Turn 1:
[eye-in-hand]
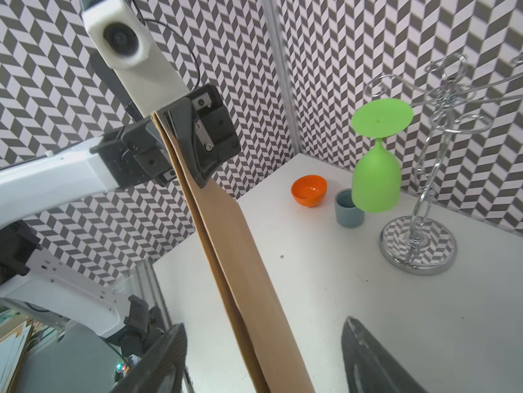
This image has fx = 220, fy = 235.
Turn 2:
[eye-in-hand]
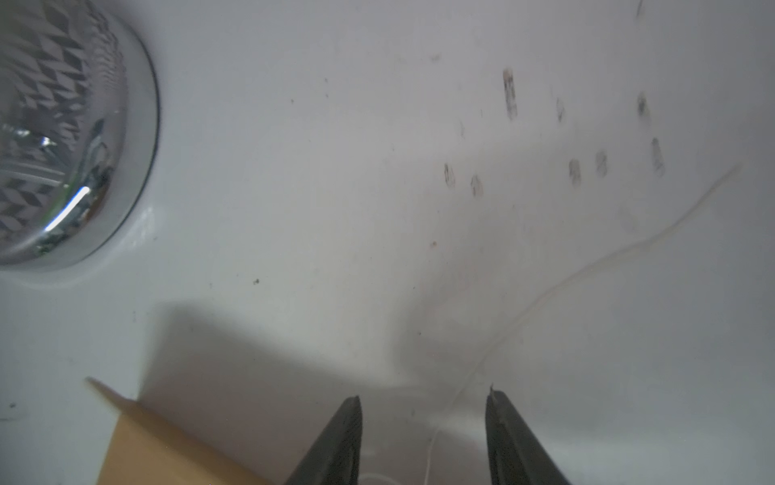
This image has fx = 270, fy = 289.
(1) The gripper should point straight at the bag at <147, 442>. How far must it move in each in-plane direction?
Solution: left 12.9 centimeters, down 4.9 centimeters
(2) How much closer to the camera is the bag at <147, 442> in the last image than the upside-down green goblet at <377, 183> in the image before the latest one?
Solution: 23.9 centimeters
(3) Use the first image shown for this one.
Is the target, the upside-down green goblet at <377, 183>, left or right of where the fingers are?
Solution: right
